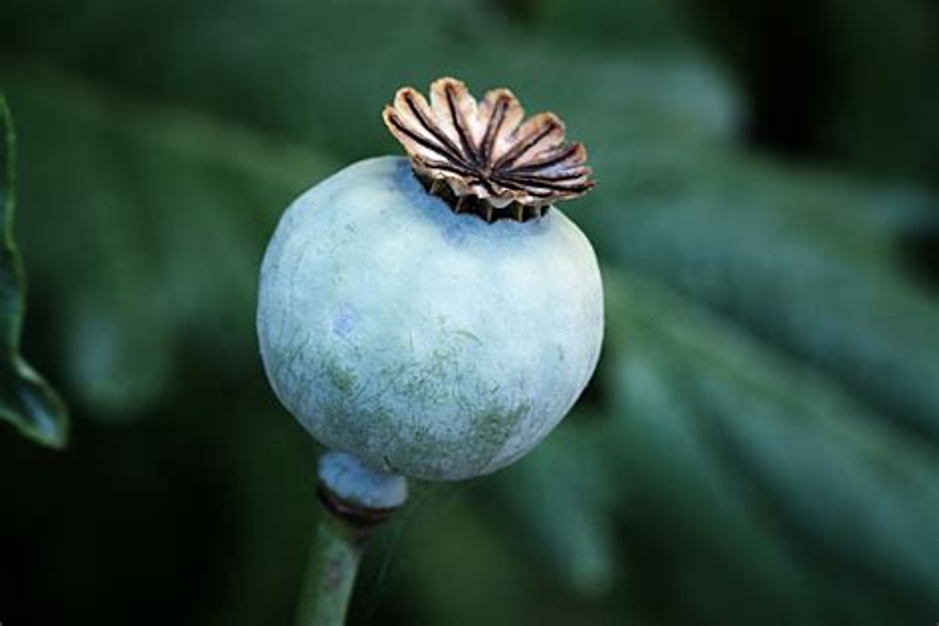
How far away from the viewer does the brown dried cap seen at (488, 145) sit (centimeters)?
28.2
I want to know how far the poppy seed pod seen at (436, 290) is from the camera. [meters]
0.270
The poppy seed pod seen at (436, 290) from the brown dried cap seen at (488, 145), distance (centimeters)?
2.3
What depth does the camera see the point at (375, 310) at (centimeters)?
27.1
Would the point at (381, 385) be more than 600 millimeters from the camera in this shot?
No.
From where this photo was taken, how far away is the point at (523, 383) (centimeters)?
27.9
